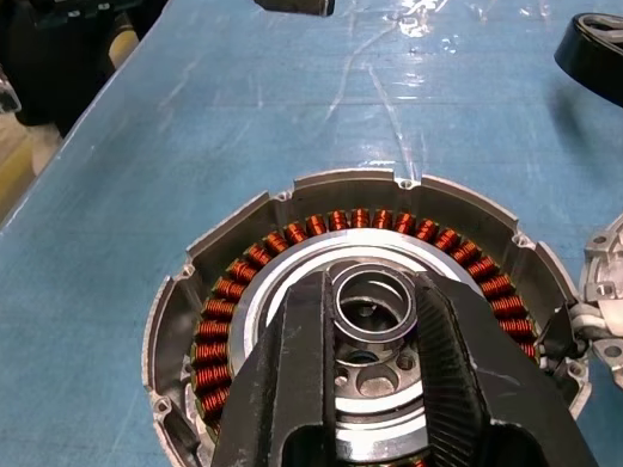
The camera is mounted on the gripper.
checking depth order, the spot at pixel (508, 97) or the spot at pixel (183, 351) nearer the camera?
Answer:
The spot at pixel (183, 351), it seems.
How far away from the viewer does the spot at pixel (237, 169) sit?
Answer:
That's 19.5 centimetres.
checking depth order, the spot at pixel (445, 210) or the spot at pixel (441, 55) nearer the camera?
Answer:
The closer one is the spot at pixel (445, 210).
I want to know how far the spot at pixel (237, 169) is from the spot at pixel (445, 210).
Answer:
Roughly 9.7 centimetres.
How far from the camera would you say the spot at pixel (545, 216) is?
Answer:
About 16.1 centimetres.
How far does the camera sit from the spot at pixel (121, 115)?
Answer:
About 23.3 centimetres from the camera.
